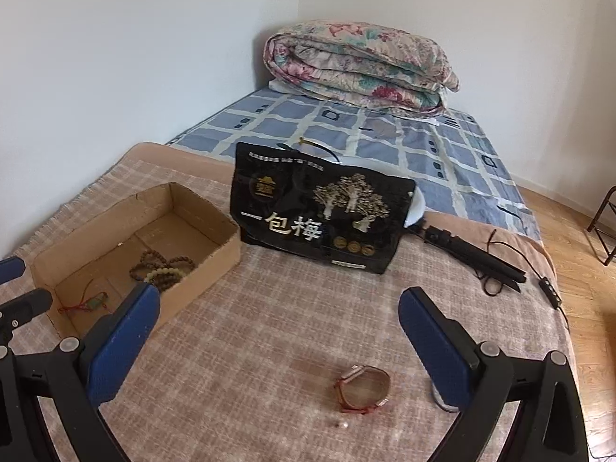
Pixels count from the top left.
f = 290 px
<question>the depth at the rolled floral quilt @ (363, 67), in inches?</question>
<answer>About 38 in.</answer>
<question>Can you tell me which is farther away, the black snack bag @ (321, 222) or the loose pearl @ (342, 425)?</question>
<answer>The black snack bag.</answer>
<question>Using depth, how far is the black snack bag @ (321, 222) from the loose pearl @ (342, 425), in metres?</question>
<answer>About 0.25 m.</answer>
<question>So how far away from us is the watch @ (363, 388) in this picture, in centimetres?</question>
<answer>About 26 cm.</answer>
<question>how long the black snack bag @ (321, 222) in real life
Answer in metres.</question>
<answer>About 0.24 m.</answer>
